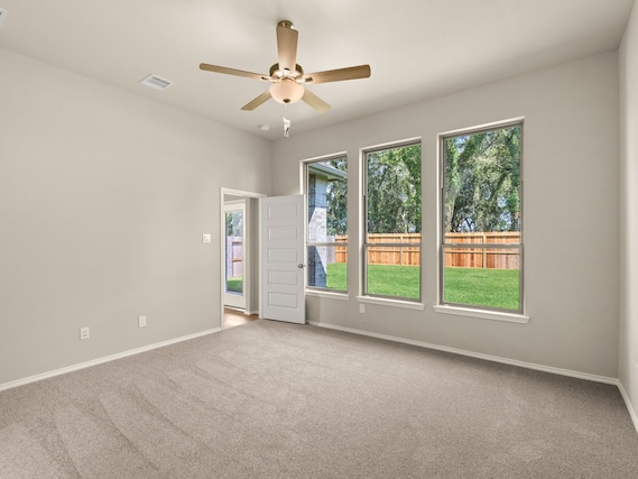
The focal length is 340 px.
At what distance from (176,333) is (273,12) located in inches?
145

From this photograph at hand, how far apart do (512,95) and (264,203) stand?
11.8 ft

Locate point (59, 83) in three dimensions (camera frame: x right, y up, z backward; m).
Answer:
(-2.50, 1.50, -3.21)

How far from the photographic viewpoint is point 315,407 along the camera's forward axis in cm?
256

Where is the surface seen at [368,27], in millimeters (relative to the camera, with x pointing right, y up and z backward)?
(389, 1674, -2658)

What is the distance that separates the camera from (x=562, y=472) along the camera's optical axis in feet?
6.10

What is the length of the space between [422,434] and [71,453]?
2166 mm

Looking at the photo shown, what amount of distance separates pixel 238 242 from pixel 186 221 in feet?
6.62

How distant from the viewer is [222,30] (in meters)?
2.67

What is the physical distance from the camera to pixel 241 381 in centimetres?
301

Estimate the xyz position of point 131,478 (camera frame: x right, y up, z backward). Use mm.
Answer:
(-999, -1274, -1777)

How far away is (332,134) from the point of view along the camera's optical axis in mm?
4890

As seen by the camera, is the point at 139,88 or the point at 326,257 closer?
the point at 139,88

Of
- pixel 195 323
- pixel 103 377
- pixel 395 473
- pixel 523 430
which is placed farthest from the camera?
pixel 195 323

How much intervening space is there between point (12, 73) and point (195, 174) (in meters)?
1.95

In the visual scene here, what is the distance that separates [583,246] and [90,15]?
14.8 feet

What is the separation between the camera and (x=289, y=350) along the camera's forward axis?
3.89 meters

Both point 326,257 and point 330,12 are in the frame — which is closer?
point 330,12

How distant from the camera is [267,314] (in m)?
5.42

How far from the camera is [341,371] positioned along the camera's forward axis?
10.7ft

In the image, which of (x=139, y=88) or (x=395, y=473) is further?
(x=139, y=88)

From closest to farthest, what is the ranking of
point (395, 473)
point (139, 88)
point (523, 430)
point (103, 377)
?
point (395, 473)
point (523, 430)
point (103, 377)
point (139, 88)

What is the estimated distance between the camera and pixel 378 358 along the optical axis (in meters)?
3.62
